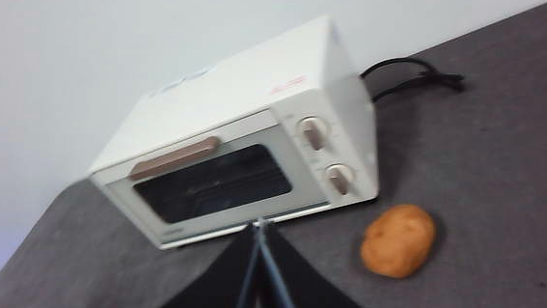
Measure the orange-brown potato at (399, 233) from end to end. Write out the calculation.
Actual span ~ 8.4 cm
Edge pixels: (383, 274), (412, 205)
Span in the image = sqrt((412 - 383)**2 + (274 - 205)**2) = 75 px
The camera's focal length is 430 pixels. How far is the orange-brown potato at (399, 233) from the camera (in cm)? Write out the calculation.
Depth = focal length * actual span / span in the image = 430 * 8.4 / 75 = 48.2 cm
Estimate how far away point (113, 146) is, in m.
0.636
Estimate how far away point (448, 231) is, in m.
0.500
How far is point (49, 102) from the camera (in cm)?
103.5
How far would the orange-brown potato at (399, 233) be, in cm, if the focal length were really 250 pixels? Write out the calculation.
Depth = focal length * actual span / span in the image = 250 * 8.4 / 75 = 28.0 cm
